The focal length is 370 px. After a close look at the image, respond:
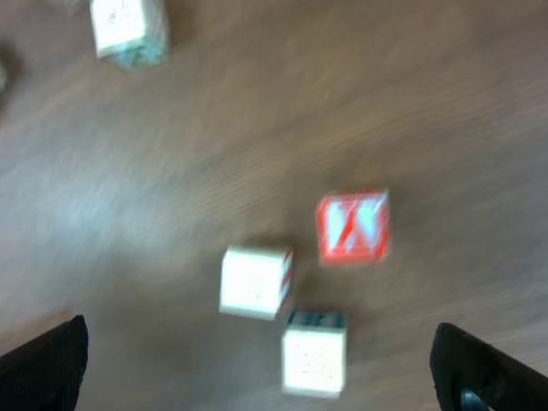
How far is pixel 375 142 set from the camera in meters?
0.199

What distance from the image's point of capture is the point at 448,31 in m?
0.189

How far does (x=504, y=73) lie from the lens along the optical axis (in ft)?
0.607

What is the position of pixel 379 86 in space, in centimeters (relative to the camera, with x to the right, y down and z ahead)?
(5.5, -6.3, 19.6)

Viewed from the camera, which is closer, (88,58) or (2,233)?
(88,58)

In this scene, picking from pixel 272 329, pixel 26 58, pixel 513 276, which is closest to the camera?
pixel 513 276

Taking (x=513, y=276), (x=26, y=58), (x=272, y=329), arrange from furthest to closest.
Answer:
(x=26, y=58) → (x=272, y=329) → (x=513, y=276)

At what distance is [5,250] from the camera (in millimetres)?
254

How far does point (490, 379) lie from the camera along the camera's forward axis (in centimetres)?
7.3

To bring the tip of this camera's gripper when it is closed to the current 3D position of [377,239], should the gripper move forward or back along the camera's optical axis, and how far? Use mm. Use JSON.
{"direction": "forward", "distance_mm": 78}

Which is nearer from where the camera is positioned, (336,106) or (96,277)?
(336,106)

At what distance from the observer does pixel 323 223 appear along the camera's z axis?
0.584 ft

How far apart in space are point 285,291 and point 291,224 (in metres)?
0.037

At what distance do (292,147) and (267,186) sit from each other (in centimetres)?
2.6

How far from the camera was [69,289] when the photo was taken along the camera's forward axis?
245 millimetres

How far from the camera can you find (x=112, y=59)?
0.740 ft

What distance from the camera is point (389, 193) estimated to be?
0.655 feet

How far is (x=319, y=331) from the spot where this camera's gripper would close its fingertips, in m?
0.100

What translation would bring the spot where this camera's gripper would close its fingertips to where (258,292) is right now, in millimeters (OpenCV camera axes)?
(-4, 9, 92)

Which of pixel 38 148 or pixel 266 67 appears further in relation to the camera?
pixel 38 148

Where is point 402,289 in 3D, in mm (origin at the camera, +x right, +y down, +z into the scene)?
(69, 45, 202)

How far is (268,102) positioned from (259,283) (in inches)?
3.94

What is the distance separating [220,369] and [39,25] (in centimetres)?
25.1

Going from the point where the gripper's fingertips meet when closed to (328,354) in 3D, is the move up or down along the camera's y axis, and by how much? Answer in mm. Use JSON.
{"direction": "down", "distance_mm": 39}

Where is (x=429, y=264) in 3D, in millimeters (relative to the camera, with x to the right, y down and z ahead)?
(82, 31, 198)

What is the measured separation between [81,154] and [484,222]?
0.787 ft

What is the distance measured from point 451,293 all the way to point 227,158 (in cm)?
14.2
